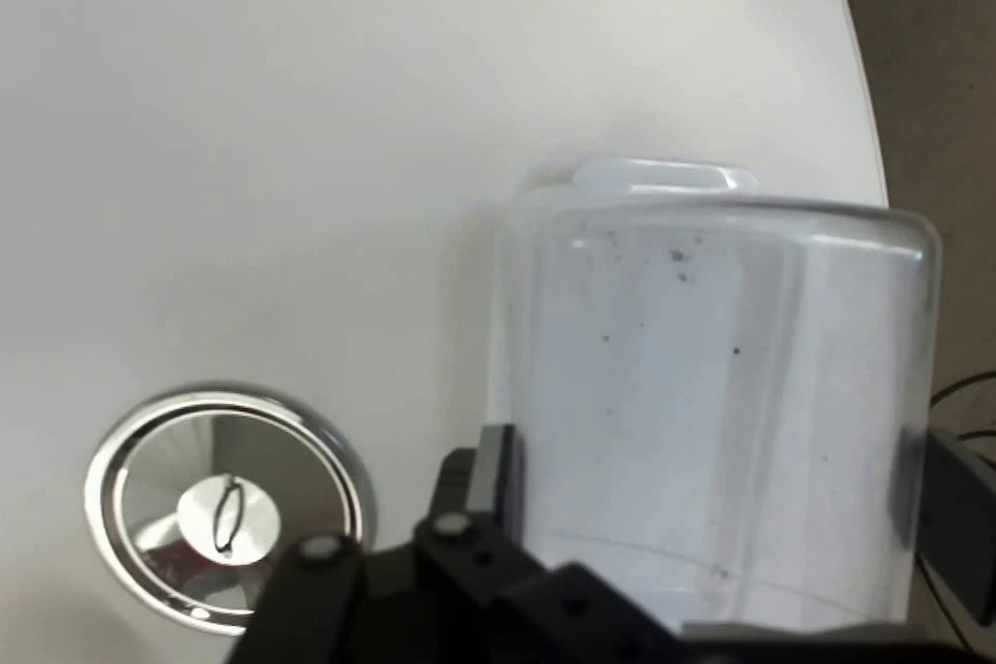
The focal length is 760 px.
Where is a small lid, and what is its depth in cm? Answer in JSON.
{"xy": [225, 475], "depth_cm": 26.8}
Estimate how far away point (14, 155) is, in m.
0.234
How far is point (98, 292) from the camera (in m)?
0.248
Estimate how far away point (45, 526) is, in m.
0.274
